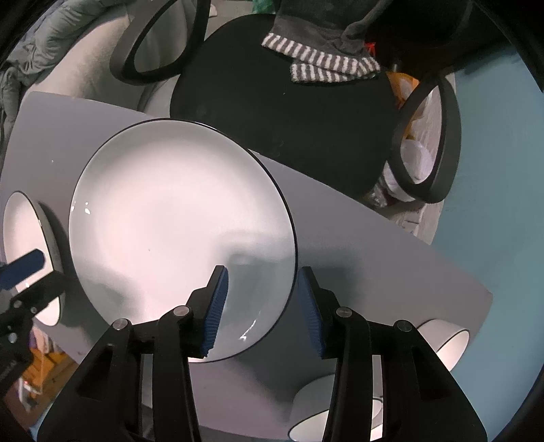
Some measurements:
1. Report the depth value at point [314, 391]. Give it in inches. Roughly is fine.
6 in from the camera.
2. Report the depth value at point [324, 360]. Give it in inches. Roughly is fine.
7 in from the camera.
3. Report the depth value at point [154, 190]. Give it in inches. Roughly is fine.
5 in from the camera.
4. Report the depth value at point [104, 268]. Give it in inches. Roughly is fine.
5 in from the camera.
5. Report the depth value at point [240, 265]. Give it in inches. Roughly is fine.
5 in from the camera.
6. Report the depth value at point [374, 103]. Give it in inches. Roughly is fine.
14 in from the camera.
